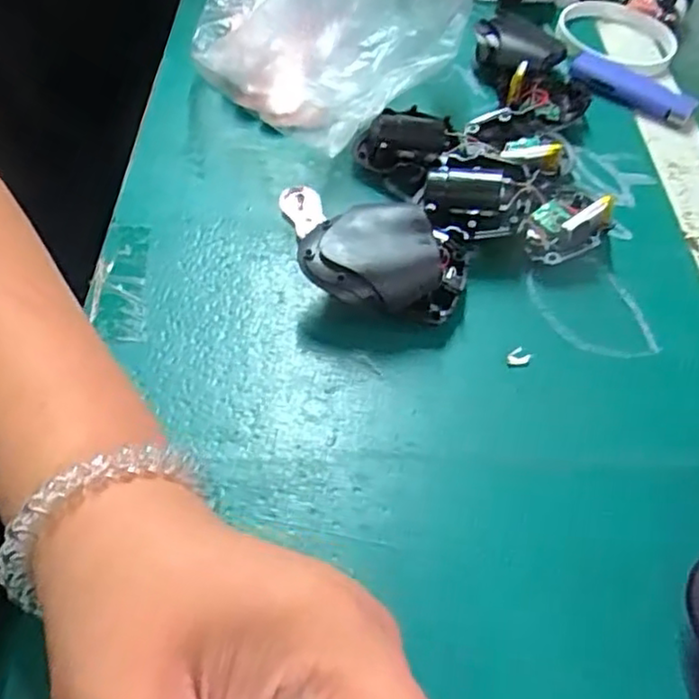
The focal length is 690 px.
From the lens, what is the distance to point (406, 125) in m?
0.38

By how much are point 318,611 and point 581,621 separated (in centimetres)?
13.8

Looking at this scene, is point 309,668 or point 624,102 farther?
point 624,102

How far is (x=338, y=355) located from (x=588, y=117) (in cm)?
24.1

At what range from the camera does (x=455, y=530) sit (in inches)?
10.18

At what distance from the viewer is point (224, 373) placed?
0.975 ft

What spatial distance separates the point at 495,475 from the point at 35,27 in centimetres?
66.2

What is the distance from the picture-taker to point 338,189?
384mm

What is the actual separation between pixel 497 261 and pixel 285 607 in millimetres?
225

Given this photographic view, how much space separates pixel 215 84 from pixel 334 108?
0.273 ft

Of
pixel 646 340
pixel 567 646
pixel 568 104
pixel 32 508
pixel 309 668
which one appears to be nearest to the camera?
pixel 309 668

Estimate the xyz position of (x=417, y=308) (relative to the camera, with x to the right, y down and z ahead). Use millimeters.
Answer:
(31, -19, 310)

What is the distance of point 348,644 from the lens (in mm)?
144

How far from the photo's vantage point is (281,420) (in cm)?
28.4

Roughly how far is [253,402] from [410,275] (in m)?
0.09

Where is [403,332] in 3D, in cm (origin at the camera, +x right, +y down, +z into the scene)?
(2.5, -0.8, 31.1)

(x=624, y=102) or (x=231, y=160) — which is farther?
(x=624, y=102)

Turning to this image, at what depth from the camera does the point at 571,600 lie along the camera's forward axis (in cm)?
24.9

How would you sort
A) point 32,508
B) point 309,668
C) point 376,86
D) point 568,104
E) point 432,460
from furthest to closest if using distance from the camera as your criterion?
point 568,104
point 376,86
point 432,460
point 32,508
point 309,668

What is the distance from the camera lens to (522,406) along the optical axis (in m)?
0.30

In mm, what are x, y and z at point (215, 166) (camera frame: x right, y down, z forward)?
(-74, -102, 379)

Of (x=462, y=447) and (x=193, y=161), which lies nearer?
(x=462, y=447)

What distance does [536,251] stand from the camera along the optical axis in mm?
338
